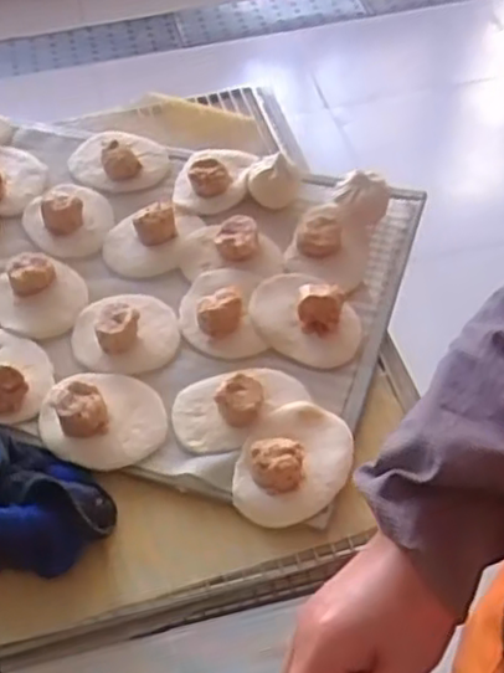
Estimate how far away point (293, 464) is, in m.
0.624
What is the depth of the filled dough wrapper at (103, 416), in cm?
67.8
